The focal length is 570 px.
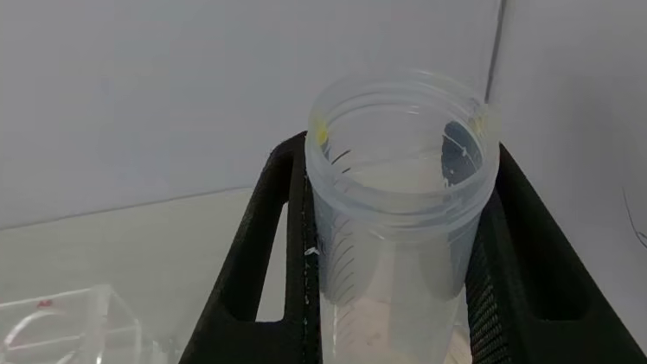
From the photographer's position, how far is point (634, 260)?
0.201 meters

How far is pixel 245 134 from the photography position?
0.313 m

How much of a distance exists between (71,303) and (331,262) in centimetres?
13.7

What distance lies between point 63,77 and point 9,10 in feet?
0.124

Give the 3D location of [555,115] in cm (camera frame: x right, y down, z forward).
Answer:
(10.2, -2.9, 24.3)

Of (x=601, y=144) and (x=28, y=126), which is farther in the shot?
(x=28, y=126)

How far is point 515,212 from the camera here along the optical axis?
0.141 meters

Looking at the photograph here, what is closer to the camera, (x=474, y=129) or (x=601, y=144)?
(x=474, y=129)

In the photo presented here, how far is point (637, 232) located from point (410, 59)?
0.460 feet

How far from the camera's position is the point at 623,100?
0.624ft

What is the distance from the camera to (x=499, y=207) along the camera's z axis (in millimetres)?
140

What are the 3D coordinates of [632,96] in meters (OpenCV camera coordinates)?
(0.104, -0.029, 0.184)

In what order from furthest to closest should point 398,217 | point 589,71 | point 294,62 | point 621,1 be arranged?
point 294,62 → point 589,71 → point 621,1 → point 398,217

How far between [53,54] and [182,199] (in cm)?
12.0

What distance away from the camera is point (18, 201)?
1.077ft

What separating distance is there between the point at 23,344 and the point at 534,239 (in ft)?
0.666

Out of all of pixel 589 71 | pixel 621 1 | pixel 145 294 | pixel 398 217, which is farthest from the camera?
pixel 145 294

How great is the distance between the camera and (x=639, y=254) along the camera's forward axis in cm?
19.7

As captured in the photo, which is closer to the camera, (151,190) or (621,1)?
(621,1)

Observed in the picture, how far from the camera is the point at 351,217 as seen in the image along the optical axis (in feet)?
0.433

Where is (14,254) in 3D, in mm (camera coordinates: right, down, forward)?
(-181, 43, 335)

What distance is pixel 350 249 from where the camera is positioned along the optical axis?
0.454ft
